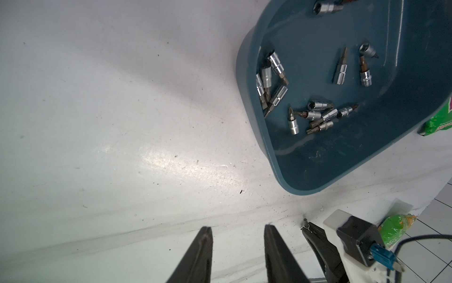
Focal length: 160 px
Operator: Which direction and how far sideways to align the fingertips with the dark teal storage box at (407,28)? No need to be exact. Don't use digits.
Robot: Twenty-two centimetres right.
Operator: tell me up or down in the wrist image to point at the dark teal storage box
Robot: Up.
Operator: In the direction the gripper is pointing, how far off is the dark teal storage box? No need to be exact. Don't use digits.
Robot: Seventeen centimetres.
